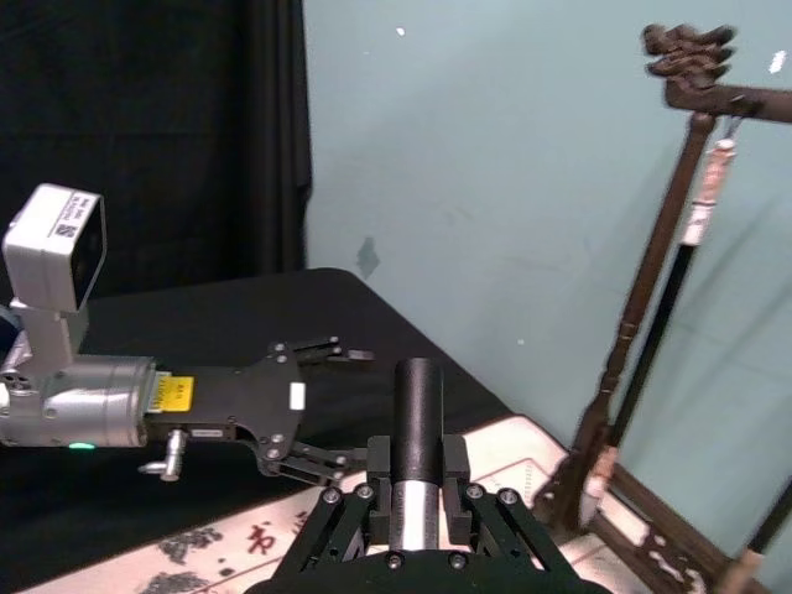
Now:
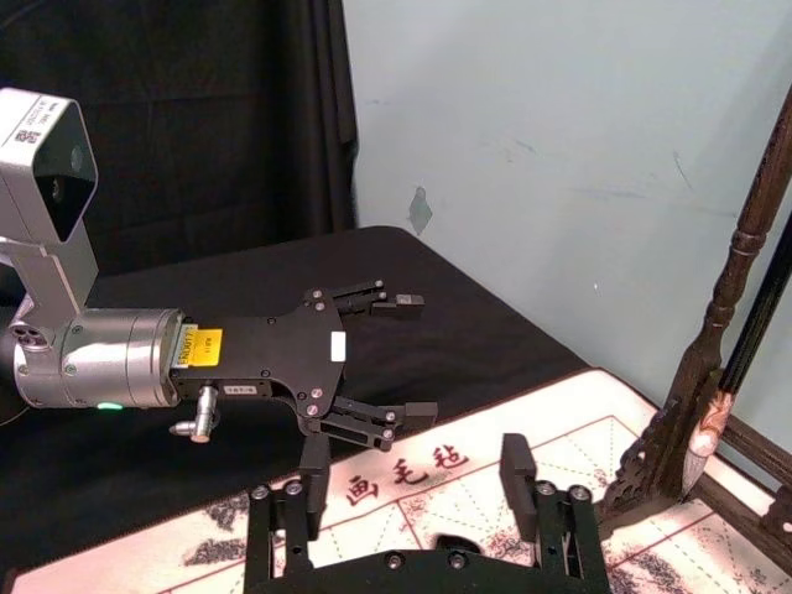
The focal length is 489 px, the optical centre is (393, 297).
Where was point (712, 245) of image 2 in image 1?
[613, 317]
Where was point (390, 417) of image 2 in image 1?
[340, 461]
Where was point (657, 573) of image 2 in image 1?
out of view
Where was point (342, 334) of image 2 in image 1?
[301, 385]
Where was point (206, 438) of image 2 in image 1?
[176, 477]
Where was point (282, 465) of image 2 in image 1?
[230, 502]
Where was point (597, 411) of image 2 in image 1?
[516, 454]
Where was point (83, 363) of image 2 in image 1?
[64, 407]
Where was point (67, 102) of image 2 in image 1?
[95, 198]
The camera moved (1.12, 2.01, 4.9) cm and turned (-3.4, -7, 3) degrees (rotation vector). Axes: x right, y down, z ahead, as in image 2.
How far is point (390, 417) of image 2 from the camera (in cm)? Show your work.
Same point in image 1: (340, 461)
Lens distortion: small
Corrected for the turn = (340, 461) rotated by (3.4, 7, -3) degrees = (408, 430)
Parallax in x = 408 - 390 = 18 px
Pixels from centre = 408 - 393 = 15 px
Depth = (focal length * move right - pixels from centre * move ahead) / parallax = (489 * 1.12 - 15 * 4.9) / 18 = (547.68 - 73.5) / 18 = 474.18 / 18 = 26.3 cm
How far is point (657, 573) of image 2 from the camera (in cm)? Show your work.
Same point in image 1: out of view, so can't triangulate
Estimated depth ≈ 29.5 cm
